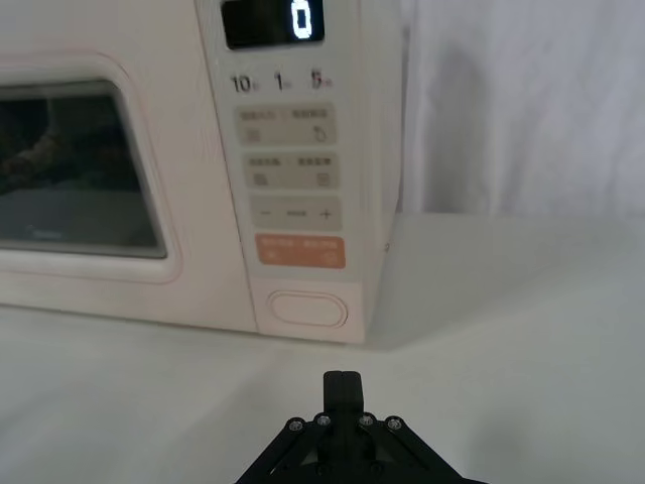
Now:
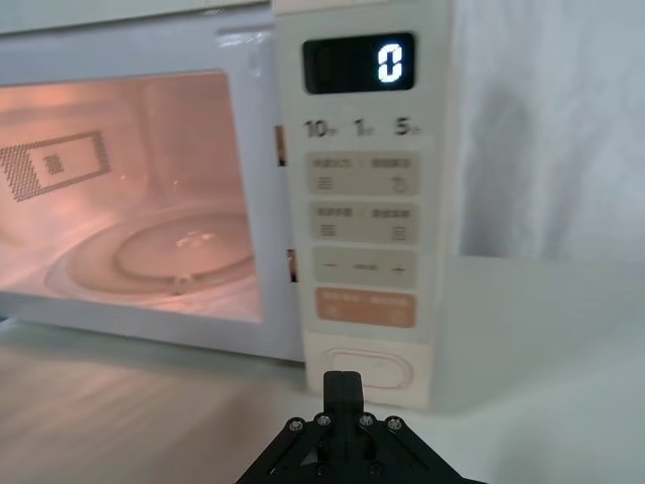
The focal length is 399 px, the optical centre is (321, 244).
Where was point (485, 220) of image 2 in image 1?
[444, 179]
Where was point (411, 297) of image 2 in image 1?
[339, 240]
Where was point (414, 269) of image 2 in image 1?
[339, 213]
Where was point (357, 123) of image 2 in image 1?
[277, 77]
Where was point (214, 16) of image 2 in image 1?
out of view
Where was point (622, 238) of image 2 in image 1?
[571, 193]
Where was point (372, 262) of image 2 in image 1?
[302, 208]
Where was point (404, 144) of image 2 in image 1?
[320, 96]
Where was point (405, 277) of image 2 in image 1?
[332, 221]
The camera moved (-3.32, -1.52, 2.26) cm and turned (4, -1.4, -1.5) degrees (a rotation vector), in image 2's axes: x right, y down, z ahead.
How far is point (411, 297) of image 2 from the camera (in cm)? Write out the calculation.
Same point in image 1: (339, 240)
Lens distortion: small
Corrected for the turn = (339, 240) rotated by (-4, 1.4, 1.5) degrees = (349, 268)
Parallax in x = 349 - 411 = -62 px
Pixels from centre = 349 - 321 = 28 px
Depth = (focal length · move right - pixels from centre · move ahead) / parallax = (399 · (-3.32) - 28 · 2.26) / (-62) = (-1324.68 - 63.28) / (-62) = -1387.96 / (-62) = 22.4 cm
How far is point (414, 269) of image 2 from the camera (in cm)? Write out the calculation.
Same point in image 1: (339, 213)
Lens distortion: small
Corrected for the turn = (339, 213) rotated by (-4, 1.4, 1.5) degrees = (349, 241)
Parallax in x = 349 - 414 = -65 px
Pixels from centre = 349 - 321 = 28 px
Depth = (focal length · move right - pixels from centre · move ahead) / parallax = (399 · (-3.32) - 28 · 2.26) / (-65) = (-1324.68 - 63.28) / (-65) = -1387.96 / (-65) = 21.4 cm
